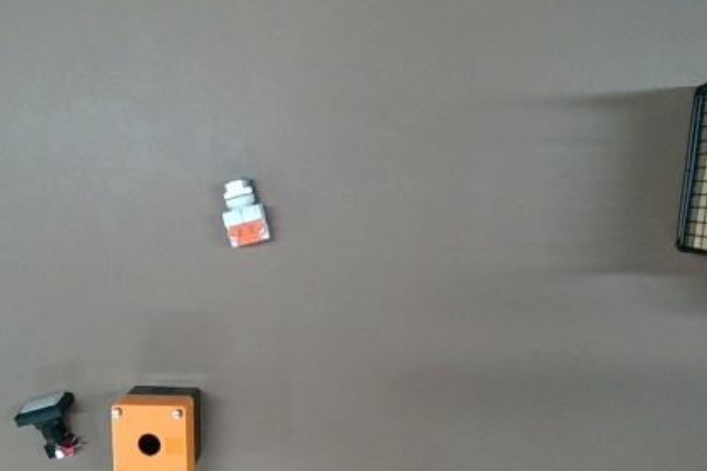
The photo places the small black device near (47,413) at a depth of 64.2 cm.
